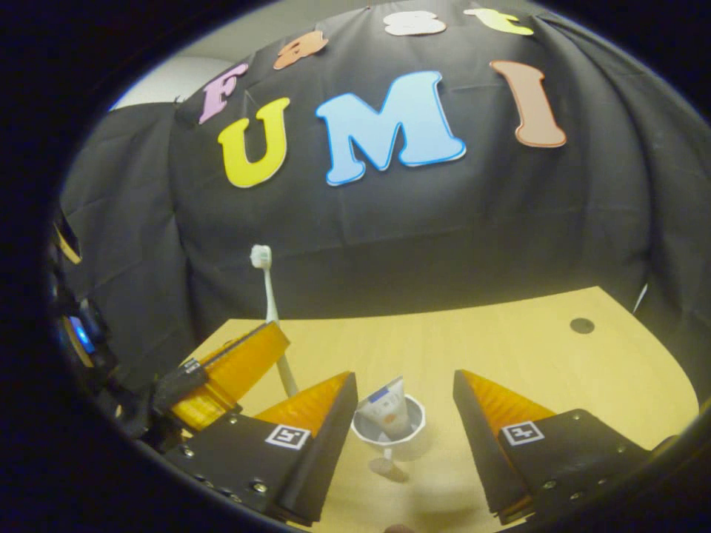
<question>Guess how far the white toothpaste tube seen at (386, 411) is from the lens.</question>
<answer>Looks like 7 in.</answer>
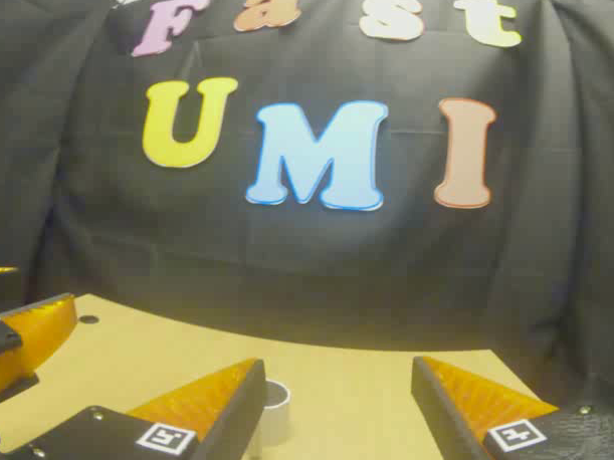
<question>Guess how far the surface at (300, 184) is from the lens.</question>
<answer>Looks like 30 in.</answer>
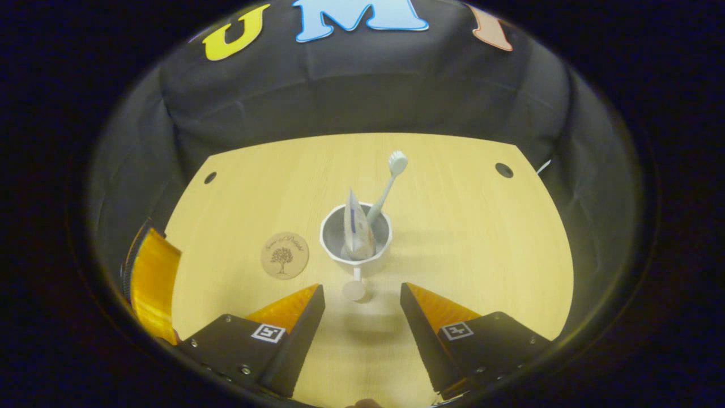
<question>Guess how far the round coaster seen at (285, 255) is from the lens.</question>
<answer>Looks like 10 in.</answer>
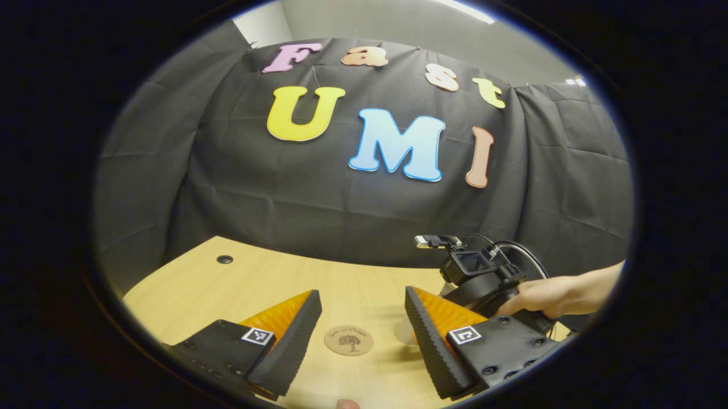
<question>Guess how far the pale wood-grain tabletop seen at (228, 289) is from the lens.</question>
<answer>Looks like 13 in.</answer>
